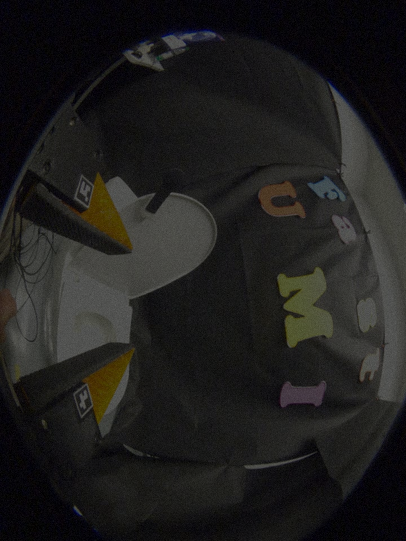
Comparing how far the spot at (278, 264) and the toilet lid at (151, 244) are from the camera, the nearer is the toilet lid at (151, 244).
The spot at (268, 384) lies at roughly 0.75 meters from the camera.
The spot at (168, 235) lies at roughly 0.46 meters from the camera.
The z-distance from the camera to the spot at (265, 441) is 0.55 meters.
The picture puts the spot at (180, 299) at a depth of 1.14 meters.
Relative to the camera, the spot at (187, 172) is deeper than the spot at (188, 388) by 0.30 meters.
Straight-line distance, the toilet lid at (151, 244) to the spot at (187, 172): 1.02 meters.
